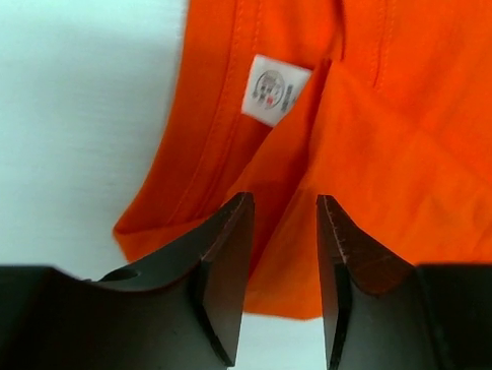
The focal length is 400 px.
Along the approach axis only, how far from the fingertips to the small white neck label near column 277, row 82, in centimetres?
4.9
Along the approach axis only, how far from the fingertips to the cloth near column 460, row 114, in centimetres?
6.2
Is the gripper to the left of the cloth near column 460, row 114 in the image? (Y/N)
Y
